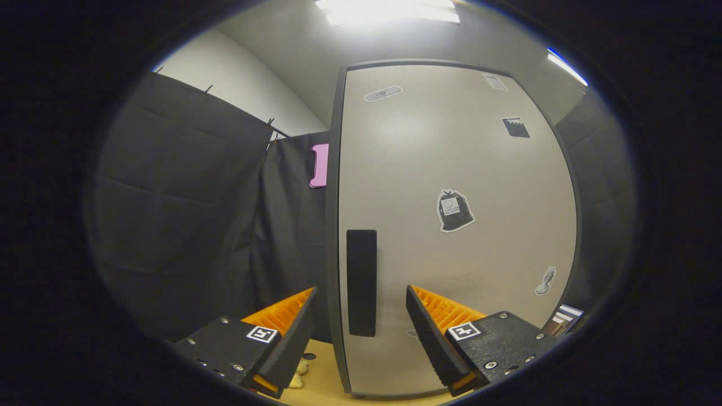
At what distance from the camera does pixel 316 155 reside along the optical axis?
108.3 cm

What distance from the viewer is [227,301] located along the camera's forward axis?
0.618m

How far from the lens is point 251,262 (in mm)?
842

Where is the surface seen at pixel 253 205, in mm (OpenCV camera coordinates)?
(-668, -33, 955)

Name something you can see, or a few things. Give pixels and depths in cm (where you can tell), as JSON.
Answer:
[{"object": "bright ceiling light", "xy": [389, 10]}, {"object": "long black handle", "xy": [361, 282]}, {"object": "cabinet door", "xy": [451, 225], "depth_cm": 17.4}]

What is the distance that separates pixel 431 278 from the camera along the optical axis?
0.552ft

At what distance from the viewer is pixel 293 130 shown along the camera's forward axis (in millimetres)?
1925

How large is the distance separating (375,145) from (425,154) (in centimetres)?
5.9

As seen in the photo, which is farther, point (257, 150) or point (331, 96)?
point (331, 96)

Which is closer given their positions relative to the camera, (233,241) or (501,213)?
(501,213)

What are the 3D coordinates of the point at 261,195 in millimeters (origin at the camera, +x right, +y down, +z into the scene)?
(-632, -104, 990)

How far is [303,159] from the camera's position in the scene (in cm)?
108.6

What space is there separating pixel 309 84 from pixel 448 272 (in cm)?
258.2

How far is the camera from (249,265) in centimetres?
81.6

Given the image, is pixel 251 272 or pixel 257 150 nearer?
pixel 251 272

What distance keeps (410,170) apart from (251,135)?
1.244 m

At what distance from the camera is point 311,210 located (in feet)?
3.147

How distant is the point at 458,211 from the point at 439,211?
2.1cm
